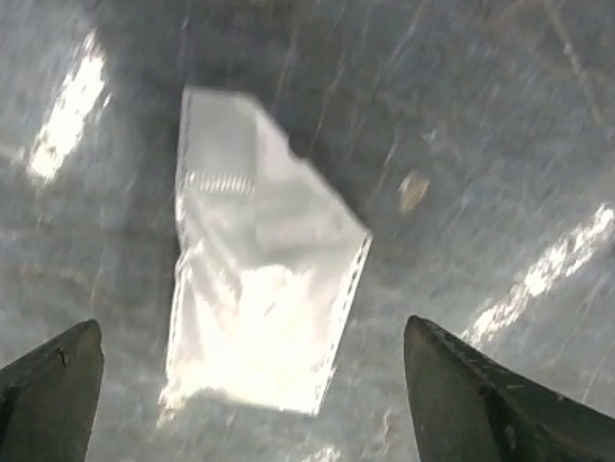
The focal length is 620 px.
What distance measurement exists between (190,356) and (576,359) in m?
0.11

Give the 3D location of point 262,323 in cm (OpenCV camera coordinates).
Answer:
(-1.2, 2.5, 16.5)

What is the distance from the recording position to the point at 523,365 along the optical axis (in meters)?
0.18

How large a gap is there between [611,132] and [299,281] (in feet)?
0.26

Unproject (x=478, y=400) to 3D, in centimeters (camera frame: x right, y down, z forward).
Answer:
(2.7, 2.7, 10.0)

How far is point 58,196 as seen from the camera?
0.14 meters

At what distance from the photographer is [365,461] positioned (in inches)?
7.80

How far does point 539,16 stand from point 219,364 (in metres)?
0.12

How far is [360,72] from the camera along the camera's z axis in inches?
5.23

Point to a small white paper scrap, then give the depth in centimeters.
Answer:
[258, 262], 15.5 centimeters

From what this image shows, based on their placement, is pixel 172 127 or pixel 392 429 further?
pixel 392 429

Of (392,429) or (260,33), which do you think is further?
(392,429)

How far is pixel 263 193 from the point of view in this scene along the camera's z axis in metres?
0.15

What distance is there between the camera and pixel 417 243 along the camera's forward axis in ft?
0.51

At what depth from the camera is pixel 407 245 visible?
15.6 cm

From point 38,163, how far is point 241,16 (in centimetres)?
5.8

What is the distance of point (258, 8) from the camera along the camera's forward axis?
125 mm

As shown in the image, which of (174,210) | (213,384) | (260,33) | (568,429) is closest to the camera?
(568,429)
